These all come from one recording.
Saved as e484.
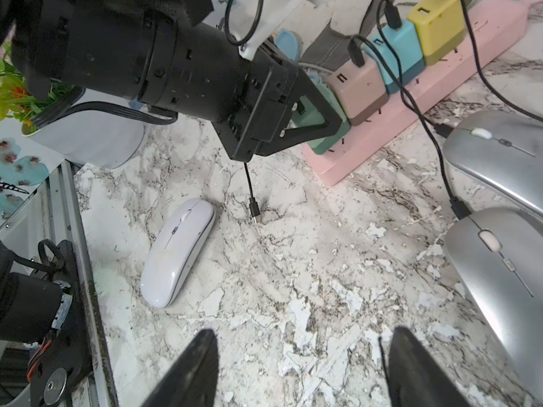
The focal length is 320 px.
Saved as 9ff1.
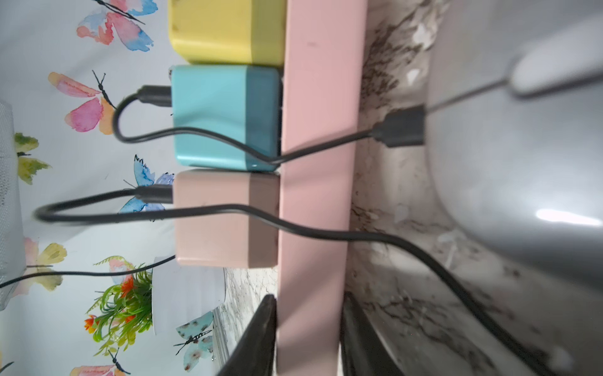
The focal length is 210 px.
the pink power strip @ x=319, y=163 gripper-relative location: 1 centimetre to the right; 6 centimetres up; 1 centimetre forward
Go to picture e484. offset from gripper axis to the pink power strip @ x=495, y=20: 18 centimetres to the right; 7 centimetres up
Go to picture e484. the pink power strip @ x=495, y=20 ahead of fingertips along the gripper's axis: 25 centimetres
